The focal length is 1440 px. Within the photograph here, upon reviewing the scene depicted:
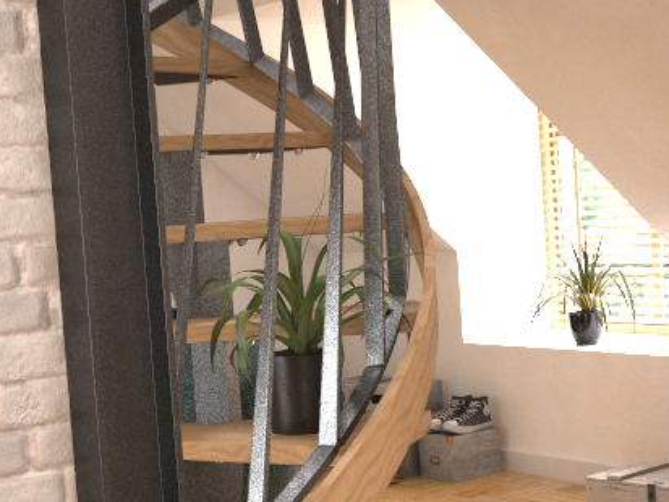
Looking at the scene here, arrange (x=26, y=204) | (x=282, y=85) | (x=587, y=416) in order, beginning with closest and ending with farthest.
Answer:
(x=26, y=204) < (x=282, y=85) < (x=587, y=416)

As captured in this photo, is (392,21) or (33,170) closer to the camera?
(33,170)

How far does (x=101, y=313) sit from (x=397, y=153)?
1173mm

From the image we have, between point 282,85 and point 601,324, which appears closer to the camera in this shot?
point 282,85

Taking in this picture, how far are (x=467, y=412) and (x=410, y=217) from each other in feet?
11.3

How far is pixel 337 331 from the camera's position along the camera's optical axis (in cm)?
288

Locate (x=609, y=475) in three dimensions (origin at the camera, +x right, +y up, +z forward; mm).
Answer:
(1090, -892, 5603)

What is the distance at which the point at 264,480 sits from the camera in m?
2.70

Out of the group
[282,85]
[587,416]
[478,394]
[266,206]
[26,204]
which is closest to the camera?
[26,204]

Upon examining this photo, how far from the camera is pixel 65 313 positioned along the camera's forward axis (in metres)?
2.29

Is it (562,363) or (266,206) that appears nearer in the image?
(562,363)

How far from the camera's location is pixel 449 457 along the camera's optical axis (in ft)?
22.3

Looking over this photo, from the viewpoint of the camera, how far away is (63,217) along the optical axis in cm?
226

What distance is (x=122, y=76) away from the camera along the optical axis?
7.60 feet

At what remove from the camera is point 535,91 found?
17.9ft

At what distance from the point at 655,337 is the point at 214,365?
3.92 meters

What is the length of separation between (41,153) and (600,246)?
4.80 m

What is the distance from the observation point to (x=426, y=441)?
6921mm

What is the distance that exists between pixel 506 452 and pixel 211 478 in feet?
13.0

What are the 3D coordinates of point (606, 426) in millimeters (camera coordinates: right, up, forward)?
(1232, -799, 6412)

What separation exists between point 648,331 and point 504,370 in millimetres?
742

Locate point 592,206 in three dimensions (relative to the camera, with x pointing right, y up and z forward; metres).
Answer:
(1.33, 0.23, 7.33)

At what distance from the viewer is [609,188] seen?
7.22 meters
